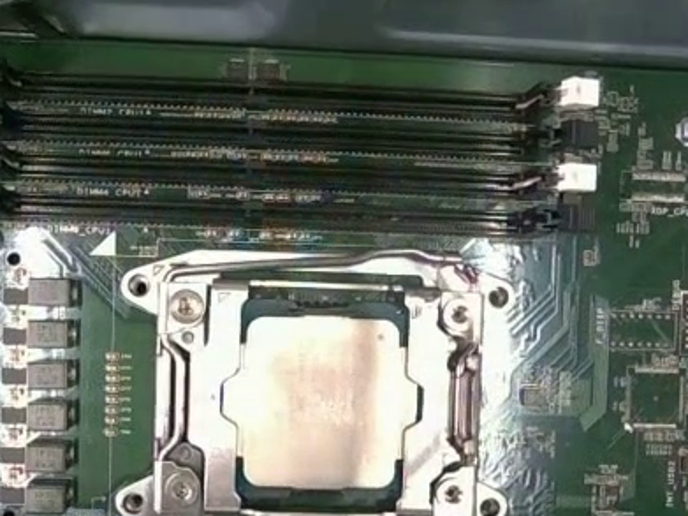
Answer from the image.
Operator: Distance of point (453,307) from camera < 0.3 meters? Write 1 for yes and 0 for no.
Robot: 1
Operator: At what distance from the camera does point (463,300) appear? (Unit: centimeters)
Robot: Looks like 18.8 centimeters.
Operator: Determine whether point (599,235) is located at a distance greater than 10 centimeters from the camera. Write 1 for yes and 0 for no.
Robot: 1
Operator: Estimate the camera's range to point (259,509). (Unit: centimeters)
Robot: The camera is 17.4 centimeters from point (259,509).
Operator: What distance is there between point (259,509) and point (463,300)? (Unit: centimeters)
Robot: Best guess: 7.7 centimeters.
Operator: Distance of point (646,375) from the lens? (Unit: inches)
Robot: Somewhere near 7.9 inches.
